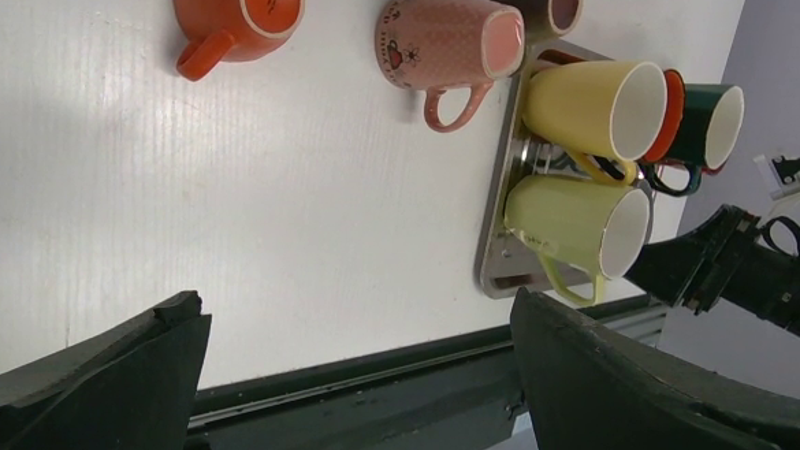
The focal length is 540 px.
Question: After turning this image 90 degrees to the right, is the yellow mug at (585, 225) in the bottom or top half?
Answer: bottom

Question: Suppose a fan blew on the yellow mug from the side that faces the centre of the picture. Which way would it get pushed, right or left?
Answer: right

